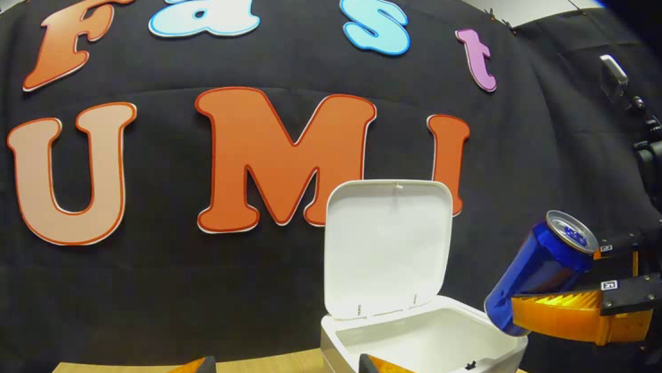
Which is the far one, the lid seen at (x=389, y=246) or the point at (x=200, y=108)? Answer: The point at (x=200, y=108).
Which is the far one, the point at (x=62, y=167) or the point at (x=354, y=118)? Answer: The point at (x=354, y=118).
Which is the far one, the point at (x=357, y=93) or the point at (x=152, y=200)? Answer: The point at (x=357, y=93).
Which is the far one, the point at (x=151, y=229) or the point at (x=351, y=57)? Answer: The point at (x=351, y=57).
How much distance lies between the point at (x=200, y=108) and the lid seen at (x=389, y=246), point to point (centimetres)? Answer: Approx. 43.8 cm.
How far is the point at (x=357, y=93) away from the point at (x=62, y=167) (centimetres)? Answer: Approx. 66.7 cm.
